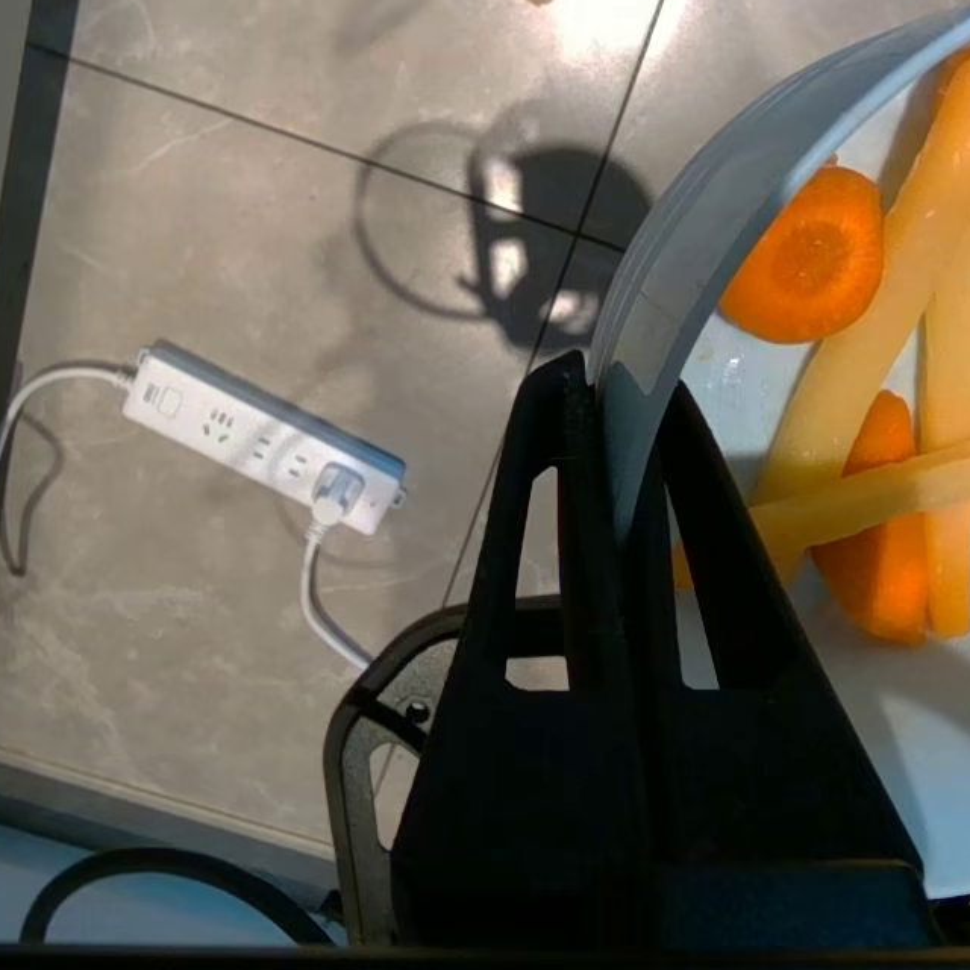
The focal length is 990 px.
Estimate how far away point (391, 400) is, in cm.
75.7
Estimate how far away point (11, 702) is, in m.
0.87
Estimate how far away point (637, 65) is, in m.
0.67
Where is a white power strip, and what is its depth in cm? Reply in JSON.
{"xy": [265, 441], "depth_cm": 73.9}
